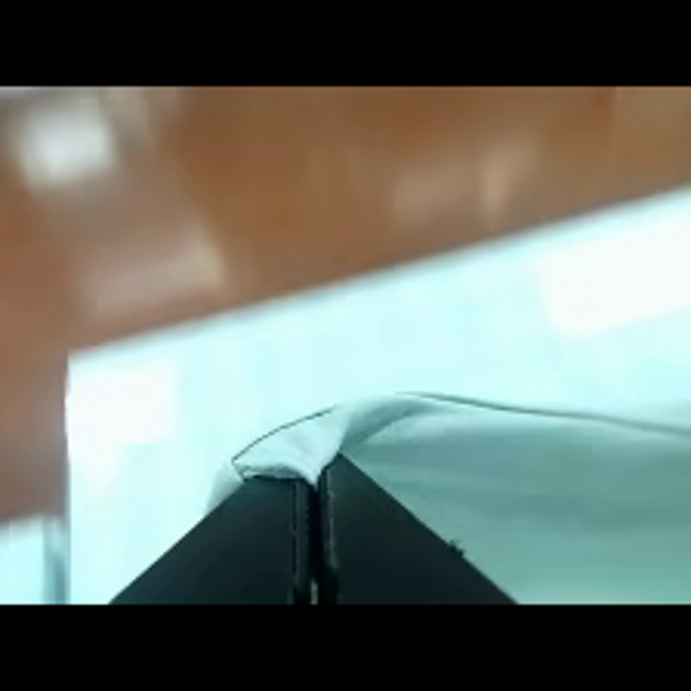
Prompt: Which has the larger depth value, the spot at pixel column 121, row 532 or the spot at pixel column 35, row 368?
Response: Probably the spot at pixel column 35, row 368.

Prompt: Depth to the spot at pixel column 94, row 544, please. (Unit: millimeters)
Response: Around 727 mm.

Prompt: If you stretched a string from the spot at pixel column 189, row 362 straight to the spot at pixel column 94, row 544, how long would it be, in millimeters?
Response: Close to 217 mm.

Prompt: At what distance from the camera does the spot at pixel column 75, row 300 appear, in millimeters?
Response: 908 mm from the camera.

